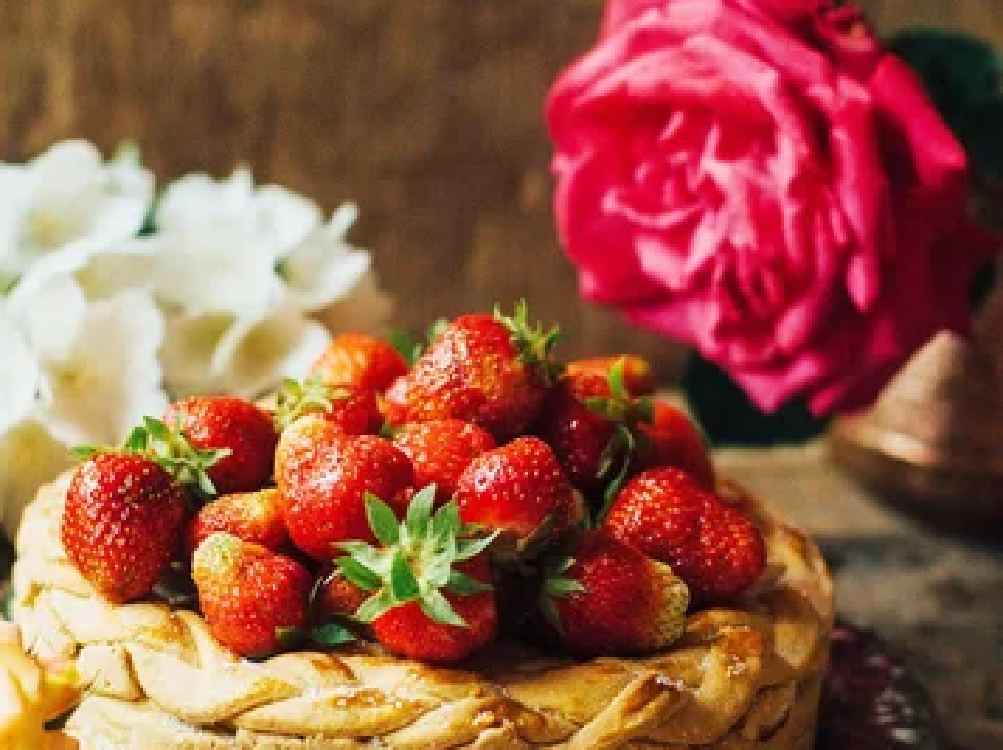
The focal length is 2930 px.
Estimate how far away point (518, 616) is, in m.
0.730
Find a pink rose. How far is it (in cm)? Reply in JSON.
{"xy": [762, 183], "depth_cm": 86.5}
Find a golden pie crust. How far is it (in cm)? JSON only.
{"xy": [442, 734], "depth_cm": 68.3}
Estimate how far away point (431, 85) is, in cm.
114.7
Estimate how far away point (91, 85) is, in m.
1.138
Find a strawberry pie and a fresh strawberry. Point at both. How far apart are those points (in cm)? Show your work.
Strawberry pie: pixel (431, 622), depth ~ 69.2 cm
Fresh strawberry: pixel (422, 582), depth ~ 68.6 cm
Offset in the image plane ~ 1.0 cm
Depth offset = 69.2 - 68.6 = 0.6 cm
Distance = sqrt(offset in the image plane**2 + depth offset**2) = sqrt(1.0**2 + 0.6**2) = 1.2 cm
